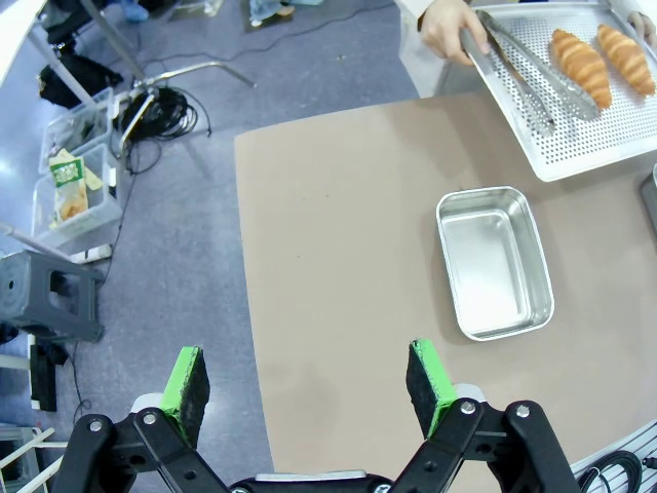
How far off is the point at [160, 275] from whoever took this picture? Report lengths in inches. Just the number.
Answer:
58.9
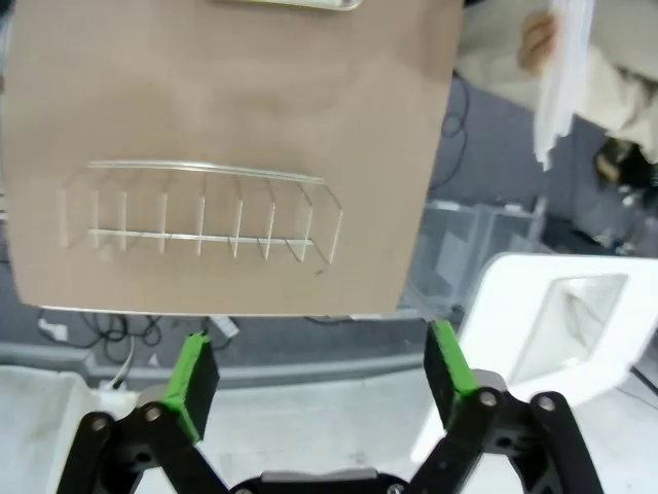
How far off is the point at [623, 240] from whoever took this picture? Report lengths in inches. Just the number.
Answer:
84.8
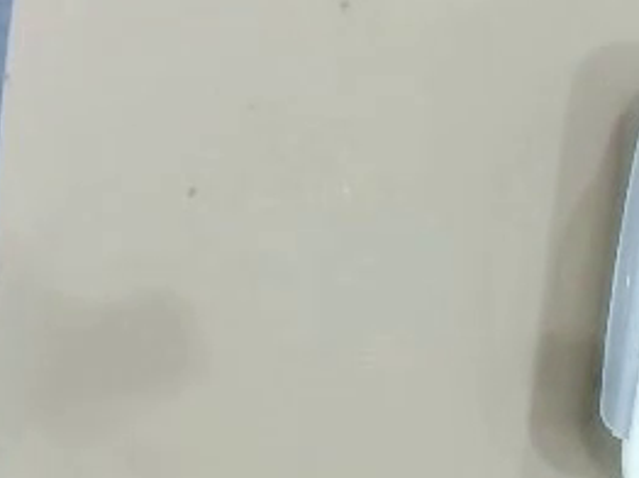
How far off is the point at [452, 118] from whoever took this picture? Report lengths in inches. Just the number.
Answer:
14.1
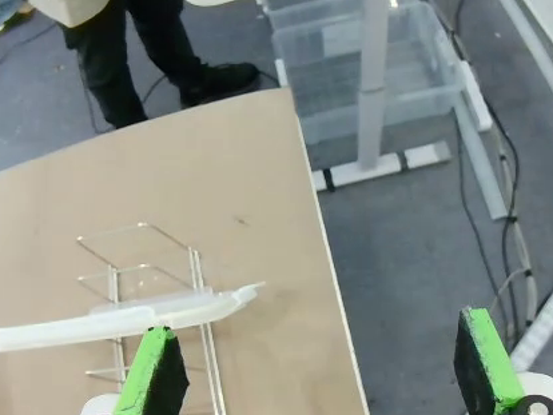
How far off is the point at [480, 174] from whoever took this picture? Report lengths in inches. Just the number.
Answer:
53.4
